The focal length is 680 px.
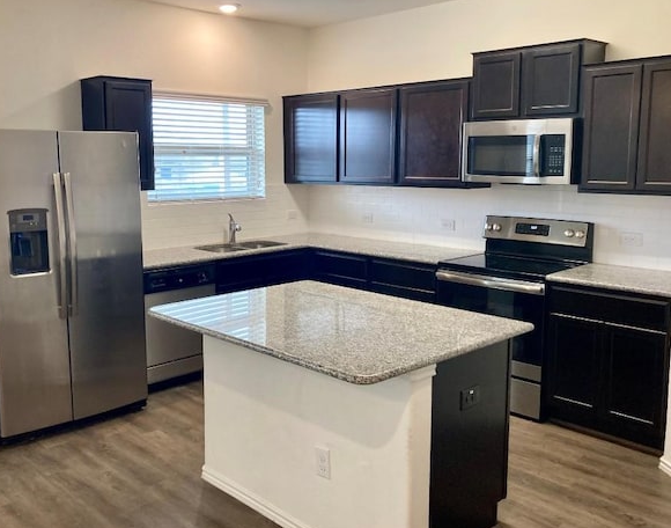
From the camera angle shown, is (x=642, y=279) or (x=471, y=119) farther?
(x=471, y=119)

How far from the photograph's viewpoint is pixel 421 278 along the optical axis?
15.7 feet

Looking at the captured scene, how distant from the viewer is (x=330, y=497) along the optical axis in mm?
2760

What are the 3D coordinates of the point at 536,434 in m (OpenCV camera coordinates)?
(1.18, 1.00, 3.98)

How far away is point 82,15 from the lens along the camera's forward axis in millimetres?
4738

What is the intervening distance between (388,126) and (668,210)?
82.5 inches

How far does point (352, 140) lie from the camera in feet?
18.0

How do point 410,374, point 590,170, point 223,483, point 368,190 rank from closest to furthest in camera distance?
1. point 410,374
2. point 223,483
3. point 590,170
4. point 368,190

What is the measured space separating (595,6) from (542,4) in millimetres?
392

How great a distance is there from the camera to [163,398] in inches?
183

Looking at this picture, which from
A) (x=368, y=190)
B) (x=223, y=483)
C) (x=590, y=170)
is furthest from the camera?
(x=368, y=190)

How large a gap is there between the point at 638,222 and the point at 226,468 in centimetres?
286

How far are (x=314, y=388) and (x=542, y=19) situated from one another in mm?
3192

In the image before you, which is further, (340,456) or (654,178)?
(654,178)

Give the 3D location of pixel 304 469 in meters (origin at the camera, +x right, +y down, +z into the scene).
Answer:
(-0.13, 0.86, 2.86)

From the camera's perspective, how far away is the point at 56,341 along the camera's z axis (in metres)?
3.97

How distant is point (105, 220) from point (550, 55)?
2.88 meters

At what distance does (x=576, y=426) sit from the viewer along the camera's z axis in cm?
405

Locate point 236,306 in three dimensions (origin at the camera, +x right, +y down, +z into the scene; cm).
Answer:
(-47, 20, 324)

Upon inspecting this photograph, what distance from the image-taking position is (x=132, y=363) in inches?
172

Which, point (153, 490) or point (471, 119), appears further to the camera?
point (471, 119)

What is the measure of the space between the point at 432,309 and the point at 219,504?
1.35 m

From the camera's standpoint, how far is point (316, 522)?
2845 millimetres
